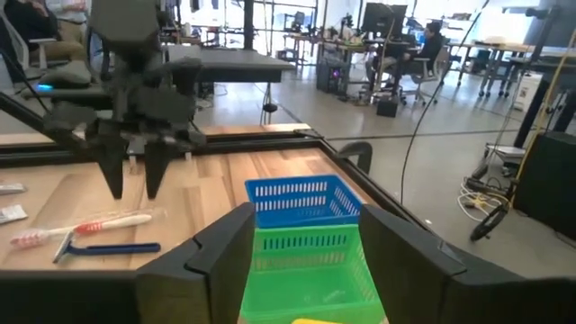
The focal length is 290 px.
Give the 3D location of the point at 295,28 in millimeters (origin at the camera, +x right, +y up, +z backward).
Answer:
(162, 2147, -4630)

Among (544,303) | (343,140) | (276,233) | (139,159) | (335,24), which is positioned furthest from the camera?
(335,24)

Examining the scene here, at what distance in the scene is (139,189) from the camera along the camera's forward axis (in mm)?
498

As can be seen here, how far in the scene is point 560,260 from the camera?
64.78 inches

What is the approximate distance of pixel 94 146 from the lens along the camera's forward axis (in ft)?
1.079

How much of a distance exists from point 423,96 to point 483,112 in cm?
92.3

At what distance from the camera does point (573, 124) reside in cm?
241.5

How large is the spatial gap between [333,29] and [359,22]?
44.1 centimetres

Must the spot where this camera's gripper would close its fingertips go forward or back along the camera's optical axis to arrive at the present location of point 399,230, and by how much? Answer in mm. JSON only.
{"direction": "back", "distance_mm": 29}

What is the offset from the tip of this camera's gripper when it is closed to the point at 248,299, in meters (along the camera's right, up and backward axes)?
(-0.049, -0.126, -0.200)

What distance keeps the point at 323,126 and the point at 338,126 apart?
0.627 feet

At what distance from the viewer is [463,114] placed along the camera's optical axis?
173.13 inches

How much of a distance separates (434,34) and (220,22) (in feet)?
10.146

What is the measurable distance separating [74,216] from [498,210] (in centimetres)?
211.2

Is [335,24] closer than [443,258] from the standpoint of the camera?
No

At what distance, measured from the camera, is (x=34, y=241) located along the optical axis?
14.34 inches

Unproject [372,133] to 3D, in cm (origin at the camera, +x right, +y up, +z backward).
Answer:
(100.2, 34.4, -337.7)

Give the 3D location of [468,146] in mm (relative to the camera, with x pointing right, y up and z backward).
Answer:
(2037, 191, -3228)

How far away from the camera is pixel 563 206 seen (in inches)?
71.86

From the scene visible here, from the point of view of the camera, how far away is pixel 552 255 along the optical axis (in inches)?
66.17

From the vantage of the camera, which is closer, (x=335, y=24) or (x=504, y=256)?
(x=504, y=256)

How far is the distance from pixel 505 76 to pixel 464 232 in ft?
14.609

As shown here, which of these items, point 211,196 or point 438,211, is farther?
point 438,211

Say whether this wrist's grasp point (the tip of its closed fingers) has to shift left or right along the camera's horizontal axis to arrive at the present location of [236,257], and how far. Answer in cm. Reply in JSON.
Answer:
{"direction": "left", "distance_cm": 2.4}

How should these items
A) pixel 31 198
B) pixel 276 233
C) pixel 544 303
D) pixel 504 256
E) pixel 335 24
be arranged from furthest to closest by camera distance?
pixel 335 24, pixel 504 256, pixel 31 198, pixel 276 233, pixel 544 303

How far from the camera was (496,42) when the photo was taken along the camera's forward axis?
434.6cm

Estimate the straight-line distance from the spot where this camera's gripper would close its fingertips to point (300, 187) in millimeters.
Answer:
358
